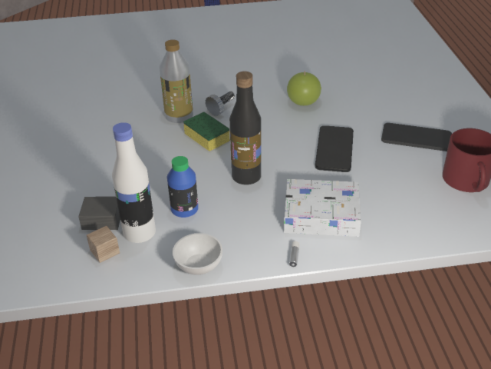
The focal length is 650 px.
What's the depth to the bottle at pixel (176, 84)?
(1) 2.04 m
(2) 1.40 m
(2)
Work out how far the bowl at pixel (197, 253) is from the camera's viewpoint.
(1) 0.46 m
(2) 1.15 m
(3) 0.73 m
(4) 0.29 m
(2)
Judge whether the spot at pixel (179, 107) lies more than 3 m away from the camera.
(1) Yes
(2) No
(2)
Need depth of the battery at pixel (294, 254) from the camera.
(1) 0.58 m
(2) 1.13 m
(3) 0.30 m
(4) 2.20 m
(2)
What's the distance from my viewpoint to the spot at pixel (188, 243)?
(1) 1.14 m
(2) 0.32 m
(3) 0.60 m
(1)
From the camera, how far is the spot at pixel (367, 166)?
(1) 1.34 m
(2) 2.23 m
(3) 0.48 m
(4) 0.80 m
(1)
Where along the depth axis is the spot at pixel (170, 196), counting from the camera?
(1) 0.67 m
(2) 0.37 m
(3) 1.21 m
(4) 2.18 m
(3)
